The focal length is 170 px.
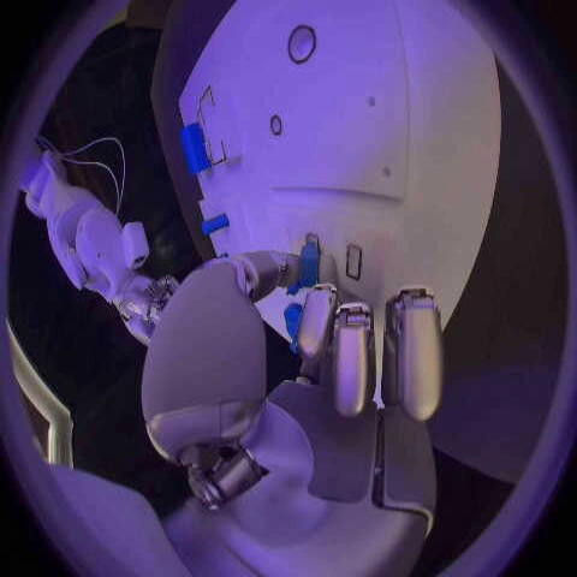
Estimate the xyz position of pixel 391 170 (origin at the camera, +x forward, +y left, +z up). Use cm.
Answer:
(6.9, -5.3, 5.1)

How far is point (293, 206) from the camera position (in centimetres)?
13.4

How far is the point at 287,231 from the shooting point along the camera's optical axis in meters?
0.15

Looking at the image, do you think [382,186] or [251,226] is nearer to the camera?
[382,186]

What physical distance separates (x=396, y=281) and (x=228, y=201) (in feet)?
0.71

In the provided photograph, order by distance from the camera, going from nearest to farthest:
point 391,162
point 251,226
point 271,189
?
point 391,162, point 271,189, point 251,226

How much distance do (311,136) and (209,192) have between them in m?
0.22

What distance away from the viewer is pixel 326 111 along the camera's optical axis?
0.07 metres

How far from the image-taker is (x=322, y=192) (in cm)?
10.9

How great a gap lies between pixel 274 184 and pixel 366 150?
0.278ft

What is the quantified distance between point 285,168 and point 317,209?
0.04 meters

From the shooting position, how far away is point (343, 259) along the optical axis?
0.408 ft

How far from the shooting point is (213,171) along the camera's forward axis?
0.664 ft

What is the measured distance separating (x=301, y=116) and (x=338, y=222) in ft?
0.22

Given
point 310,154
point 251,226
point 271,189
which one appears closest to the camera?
point 310,154

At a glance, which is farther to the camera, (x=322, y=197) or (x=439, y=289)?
(x=322, y=197)

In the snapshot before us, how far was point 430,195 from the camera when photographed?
6.2cm

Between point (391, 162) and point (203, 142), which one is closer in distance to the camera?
point (391, 162)

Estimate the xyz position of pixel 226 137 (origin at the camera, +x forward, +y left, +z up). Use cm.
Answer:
(13.1, 6.8, 12.5)

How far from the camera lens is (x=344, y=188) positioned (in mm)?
93

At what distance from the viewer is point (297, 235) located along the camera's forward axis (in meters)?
0.15

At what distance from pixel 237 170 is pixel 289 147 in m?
0.09

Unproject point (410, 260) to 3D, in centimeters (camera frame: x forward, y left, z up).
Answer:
(8.7, -7.5, 1.5)
